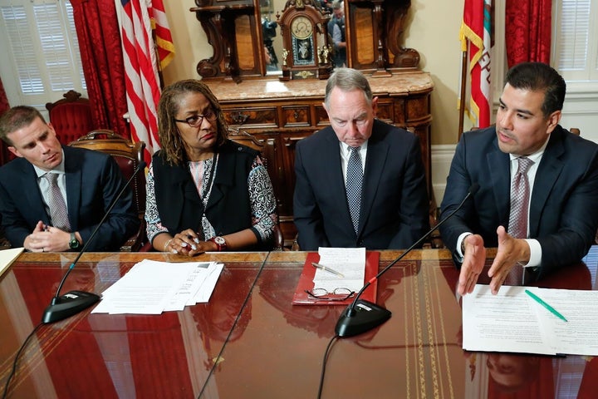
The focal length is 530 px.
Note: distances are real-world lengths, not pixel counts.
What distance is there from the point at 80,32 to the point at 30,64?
758 mm

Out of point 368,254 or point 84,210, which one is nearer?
point 368,254

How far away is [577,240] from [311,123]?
2091 millimetres

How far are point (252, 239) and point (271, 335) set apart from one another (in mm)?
819

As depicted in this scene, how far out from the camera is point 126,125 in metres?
4.00

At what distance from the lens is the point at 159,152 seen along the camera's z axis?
225 cm

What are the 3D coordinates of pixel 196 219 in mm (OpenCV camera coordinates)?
(-426, 85, 2211)

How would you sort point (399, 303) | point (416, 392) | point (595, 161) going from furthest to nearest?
point (595, 161) → point (399, 303) → point (416, 392)

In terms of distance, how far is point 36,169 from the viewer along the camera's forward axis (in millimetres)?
2285

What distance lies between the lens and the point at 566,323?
128 centimetres

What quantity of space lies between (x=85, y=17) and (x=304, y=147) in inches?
99.0

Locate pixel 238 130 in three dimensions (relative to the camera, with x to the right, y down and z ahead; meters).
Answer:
(-0.29, -0.33, 2.54)

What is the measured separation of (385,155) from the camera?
6.84 ft

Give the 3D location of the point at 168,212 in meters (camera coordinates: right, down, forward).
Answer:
(-0.54, 0.05, 2.20)

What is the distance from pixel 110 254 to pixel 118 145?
786 millimetres

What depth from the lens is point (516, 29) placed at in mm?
3516

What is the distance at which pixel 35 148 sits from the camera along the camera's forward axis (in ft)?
7.14

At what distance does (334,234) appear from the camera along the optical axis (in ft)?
7.28

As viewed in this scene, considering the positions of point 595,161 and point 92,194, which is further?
point 92,194

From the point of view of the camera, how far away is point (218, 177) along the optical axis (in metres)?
2.19

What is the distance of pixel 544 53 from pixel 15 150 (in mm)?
3192

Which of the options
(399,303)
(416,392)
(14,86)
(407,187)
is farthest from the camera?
(14,86)

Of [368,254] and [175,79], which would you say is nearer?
[368,254]
